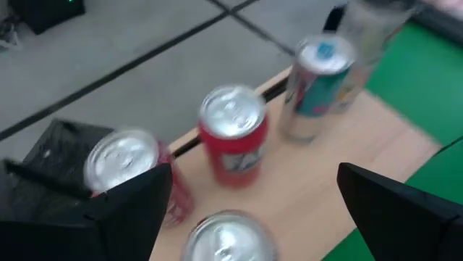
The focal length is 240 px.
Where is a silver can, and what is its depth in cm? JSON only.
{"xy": [327, 55], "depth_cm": 21.4}
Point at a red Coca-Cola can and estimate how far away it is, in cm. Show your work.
Position in the image: (234, 117)
Edges: (200, 136), (265, 136)
Apparent size = 265 - 200 = 65 px
Real size ≈ 5.6 cm
Distance = focal length · real size / apparent size = 240 · 5.6 / 65 = 20.7 cm
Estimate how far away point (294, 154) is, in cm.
30.6
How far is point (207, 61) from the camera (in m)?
1.631
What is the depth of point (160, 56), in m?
1.702
